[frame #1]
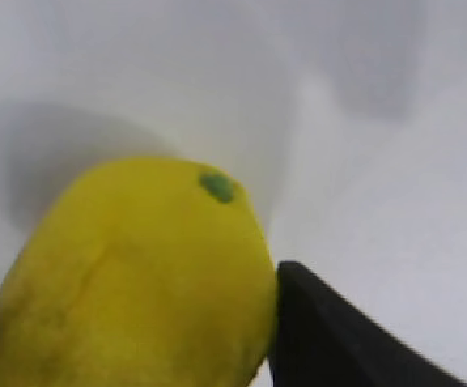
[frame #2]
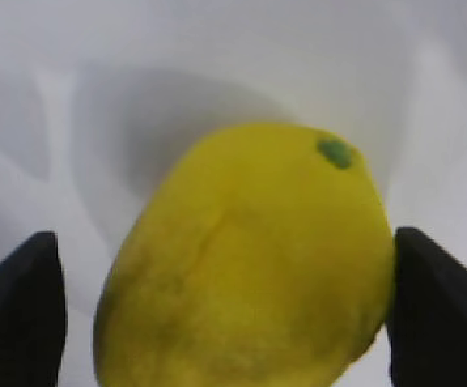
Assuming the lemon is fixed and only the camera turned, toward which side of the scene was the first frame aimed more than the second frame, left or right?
Right.
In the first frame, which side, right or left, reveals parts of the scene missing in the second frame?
Right.
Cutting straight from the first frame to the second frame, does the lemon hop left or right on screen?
Right.
